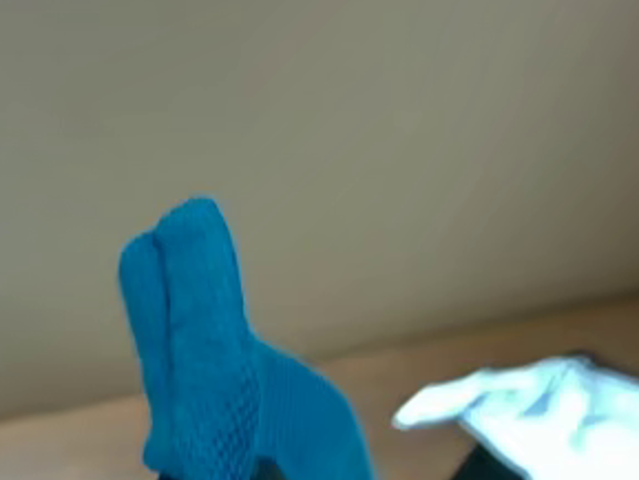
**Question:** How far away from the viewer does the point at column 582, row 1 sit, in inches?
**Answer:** 20.0 in

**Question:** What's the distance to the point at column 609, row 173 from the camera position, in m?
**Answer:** 0.646 m

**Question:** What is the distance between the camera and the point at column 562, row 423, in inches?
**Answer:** 25.3 in

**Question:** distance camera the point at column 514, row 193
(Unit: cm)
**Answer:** 64.5 cm

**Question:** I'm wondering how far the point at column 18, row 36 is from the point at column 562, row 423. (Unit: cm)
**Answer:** 53.3 cm

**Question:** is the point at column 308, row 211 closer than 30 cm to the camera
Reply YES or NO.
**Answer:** NO

